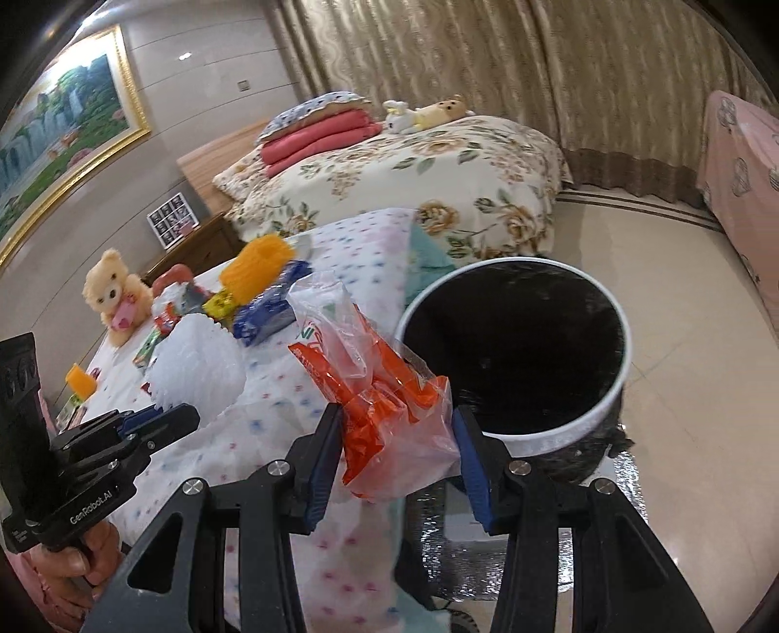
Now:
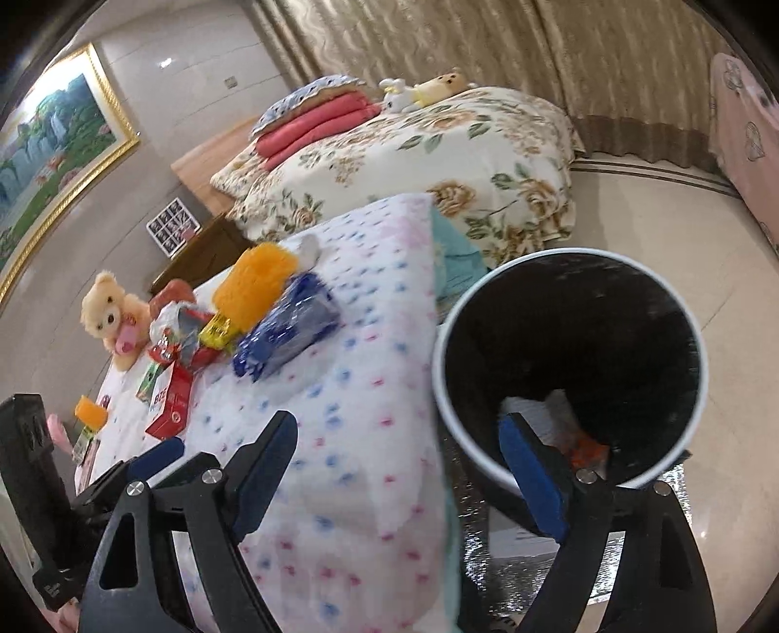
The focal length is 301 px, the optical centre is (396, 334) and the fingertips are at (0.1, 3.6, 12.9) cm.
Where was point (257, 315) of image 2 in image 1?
[257, 291]
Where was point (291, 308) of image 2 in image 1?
[286, 286]
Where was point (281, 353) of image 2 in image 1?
[273, 321]
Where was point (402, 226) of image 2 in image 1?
[384, 234]
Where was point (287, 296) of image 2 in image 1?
[284, 276]
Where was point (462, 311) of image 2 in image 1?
[424, 302]
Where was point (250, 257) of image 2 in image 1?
[257, 244]
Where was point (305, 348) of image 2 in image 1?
[292, 321]
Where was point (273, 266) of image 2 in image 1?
[275, 253]
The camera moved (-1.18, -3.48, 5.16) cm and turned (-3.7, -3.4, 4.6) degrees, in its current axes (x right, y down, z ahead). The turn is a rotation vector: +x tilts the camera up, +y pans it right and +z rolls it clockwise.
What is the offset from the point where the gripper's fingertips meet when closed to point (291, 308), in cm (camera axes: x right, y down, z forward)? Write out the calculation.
In image 1: (286, 286)
Lens distortion: small
Without the rotation = (286, 286) rotated by (3.7, 3.4, -4.6) degrees = (300, 275)
Disparity in y = 275 - 308 = -33 px
Pixels from centre = 275 - 334 = -59 px
Depth = (focal length × move down - pixels from centre × move ahead) / disparity = (301 × (-3.48) - (-59) × 5.16) / (-33) = (-1047.48 - (-304.44)) / (-33) = -743.04 / (-33) = 22.5 cm
Right of the camera ≈ -8.3 cm
Down from the camera ≈ -2.0 cm
From the fingertips = (right, down, depth) - fingertips = (-8.3, -2.0, 22.5) - (0.1, 3.6, 12.9) = (-8.4, -5.6, 9.6) cm
Between the fingers? no
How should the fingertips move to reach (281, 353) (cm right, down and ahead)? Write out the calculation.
In image 1: (273, 321)
Lens distortion: small
Without the rotation = (273, 321) rotated by (3.7, 3.4, -4.6) degrees = (292, 311)
Disparity in y = 311 - 353 = -42 px
Pixels from centre = 311 - 334 = -23 px
Depth = (focal length × move down - pixels from centre × move ahead) / disparity = (301 × (-3.48) - (-23) × 5.16) / (-42) = (-1047.48 - (-118.68)) / (-42) = -928.8 / (-42) = 22.1 cm
Right of the camera ≈ -9.0 cm
Down from the camera ≈ 1.4 cm
From the fingertips = (right, down, depth) - fingertips = (-9.0, 1.4, 22.1) - (0.1, 3.6, 12.9) = (-9.1, -2.2, 9.2) cm
Between the fingers? no
